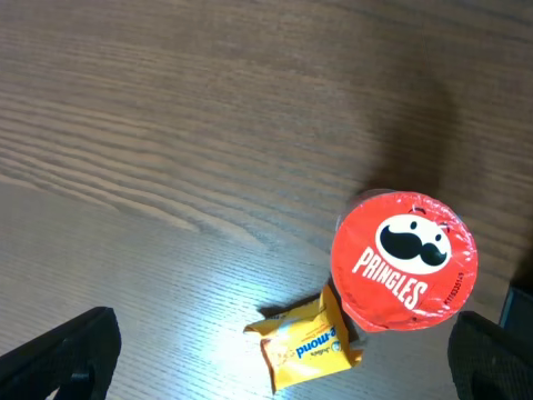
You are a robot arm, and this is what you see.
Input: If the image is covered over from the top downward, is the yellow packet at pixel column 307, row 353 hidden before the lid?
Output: no
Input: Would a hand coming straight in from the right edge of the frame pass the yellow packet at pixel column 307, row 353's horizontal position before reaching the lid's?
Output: no
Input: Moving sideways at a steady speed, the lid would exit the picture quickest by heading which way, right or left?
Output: right
